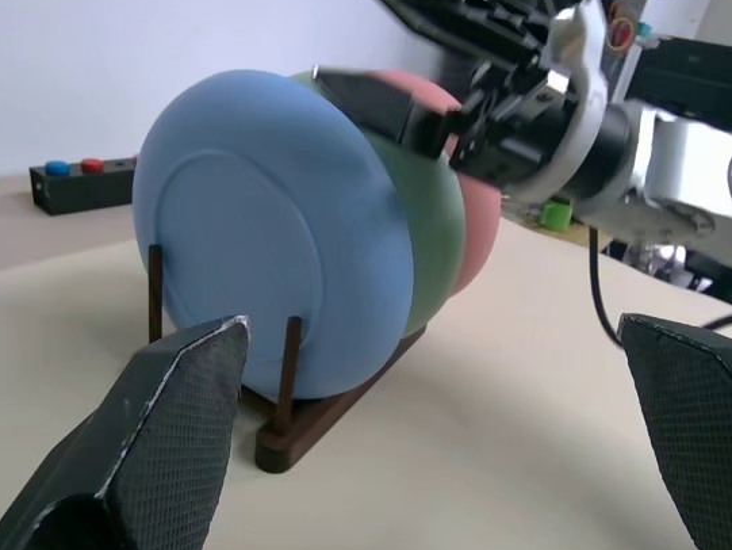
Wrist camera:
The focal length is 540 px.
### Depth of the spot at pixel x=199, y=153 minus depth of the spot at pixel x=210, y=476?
~0.171 m

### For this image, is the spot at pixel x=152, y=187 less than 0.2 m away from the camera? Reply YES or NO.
NO

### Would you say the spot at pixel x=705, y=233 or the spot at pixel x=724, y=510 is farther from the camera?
the spot at pixel x=705, y=233

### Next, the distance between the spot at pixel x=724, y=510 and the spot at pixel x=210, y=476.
~0.073 m

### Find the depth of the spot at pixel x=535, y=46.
~0.211 m

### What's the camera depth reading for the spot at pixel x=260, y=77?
~0.249 m

